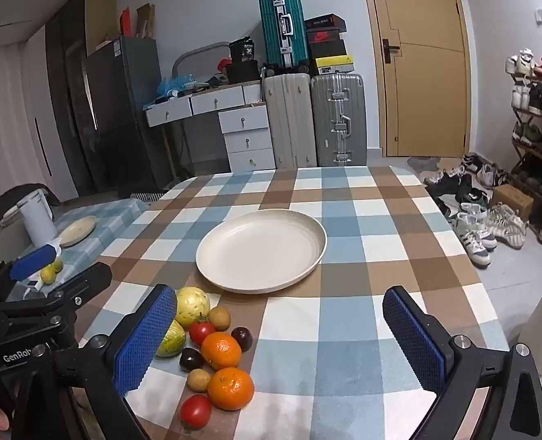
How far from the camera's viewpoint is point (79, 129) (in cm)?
198.3

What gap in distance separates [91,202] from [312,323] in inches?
111.21

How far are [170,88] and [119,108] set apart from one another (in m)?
0.507

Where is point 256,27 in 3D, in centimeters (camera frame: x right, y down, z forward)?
(-15.5, -177.6, 180.5)

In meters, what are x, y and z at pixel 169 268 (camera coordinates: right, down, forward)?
(-0.166, 0.078, 0.380)

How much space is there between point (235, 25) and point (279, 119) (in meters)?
1.192

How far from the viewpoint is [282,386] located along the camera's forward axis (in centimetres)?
19.2

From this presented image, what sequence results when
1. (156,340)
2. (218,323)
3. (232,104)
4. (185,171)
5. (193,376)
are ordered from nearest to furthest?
(156,340), (193,376), (218,323), (232,104), (185,171)

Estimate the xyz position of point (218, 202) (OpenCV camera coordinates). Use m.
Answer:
(-0.123, -0.041, 0.572)

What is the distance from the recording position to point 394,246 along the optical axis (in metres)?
0.336

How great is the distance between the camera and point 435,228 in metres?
0.348

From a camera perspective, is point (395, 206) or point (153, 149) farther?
point (153, 149)

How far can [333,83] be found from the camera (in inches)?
59.12

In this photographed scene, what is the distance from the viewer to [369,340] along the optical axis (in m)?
0.218

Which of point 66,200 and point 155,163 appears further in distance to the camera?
point 66,200

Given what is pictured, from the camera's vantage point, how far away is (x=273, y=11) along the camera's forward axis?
1.377m

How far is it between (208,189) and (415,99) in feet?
7.630

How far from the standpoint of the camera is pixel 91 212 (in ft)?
3.125

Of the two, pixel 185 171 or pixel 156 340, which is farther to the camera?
pixel 185 171

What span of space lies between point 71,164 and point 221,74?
6.926 feet

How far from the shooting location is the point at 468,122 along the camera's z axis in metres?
1.897

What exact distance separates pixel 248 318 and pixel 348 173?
18.17 inches

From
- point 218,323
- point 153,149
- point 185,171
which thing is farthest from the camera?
point 185,171
